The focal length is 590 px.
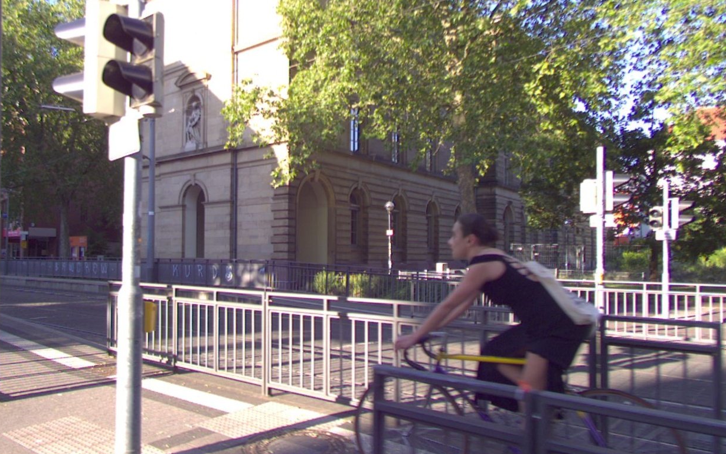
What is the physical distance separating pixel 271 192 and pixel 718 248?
21.3 meters

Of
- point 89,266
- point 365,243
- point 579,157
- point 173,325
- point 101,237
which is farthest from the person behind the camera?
point 101,237

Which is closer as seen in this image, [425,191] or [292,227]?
[292,227]

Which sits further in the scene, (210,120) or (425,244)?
(425,244)

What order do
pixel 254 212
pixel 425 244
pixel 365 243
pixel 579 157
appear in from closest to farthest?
pixel 254 212, pixel 579 157, pixel 365 243, pixel 425 244

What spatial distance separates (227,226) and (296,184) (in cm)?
409

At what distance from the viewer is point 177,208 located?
95.6ft

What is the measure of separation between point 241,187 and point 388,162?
343 inches

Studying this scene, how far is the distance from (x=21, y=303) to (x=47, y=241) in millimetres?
47393

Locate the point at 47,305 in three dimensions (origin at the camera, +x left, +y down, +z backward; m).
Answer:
(8.08, 1.96, -14.12)

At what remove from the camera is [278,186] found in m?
25.4

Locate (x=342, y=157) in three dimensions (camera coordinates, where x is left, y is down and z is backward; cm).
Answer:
(106, -325, -2867)

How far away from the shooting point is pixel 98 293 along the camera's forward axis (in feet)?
62.7

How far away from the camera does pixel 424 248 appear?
118ft

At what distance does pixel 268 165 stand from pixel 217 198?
3.39 meters

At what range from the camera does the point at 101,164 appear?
127 feet

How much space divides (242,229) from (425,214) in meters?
13.0

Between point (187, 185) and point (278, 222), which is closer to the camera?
point (278, 222)

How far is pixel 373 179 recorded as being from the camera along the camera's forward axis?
102ft

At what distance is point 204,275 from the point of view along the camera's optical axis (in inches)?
761

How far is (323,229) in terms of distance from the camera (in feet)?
91.9

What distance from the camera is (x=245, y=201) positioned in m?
26.7

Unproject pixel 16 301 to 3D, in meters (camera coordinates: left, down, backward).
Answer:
(9.90, 2.07, -15.63)
